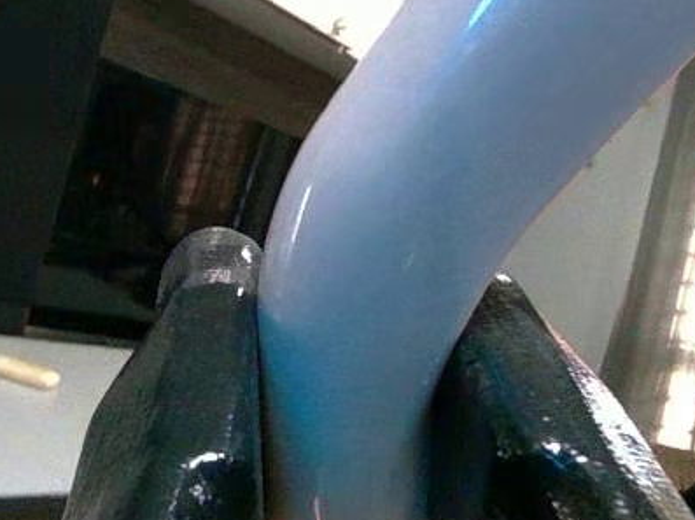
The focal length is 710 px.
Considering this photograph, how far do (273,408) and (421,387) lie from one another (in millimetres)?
15

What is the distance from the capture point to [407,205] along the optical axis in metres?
0.064

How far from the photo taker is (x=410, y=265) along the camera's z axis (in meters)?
0.066

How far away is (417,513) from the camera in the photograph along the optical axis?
0.247 feet

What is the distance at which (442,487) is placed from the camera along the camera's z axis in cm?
7.2

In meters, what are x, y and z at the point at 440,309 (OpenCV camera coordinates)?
(0.008, 0.004, 0.067)

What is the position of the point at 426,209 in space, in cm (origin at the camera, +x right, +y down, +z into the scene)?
(0.7, -0.5, 6.4)

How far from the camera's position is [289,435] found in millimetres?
72

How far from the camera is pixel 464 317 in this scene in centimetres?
6.9

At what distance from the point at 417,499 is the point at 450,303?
22mm

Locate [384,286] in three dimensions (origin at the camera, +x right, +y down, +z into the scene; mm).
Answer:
(3, 2, 66)

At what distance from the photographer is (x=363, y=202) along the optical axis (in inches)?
2.57

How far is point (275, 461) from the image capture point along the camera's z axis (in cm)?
7.3

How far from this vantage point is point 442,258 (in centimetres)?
6.6
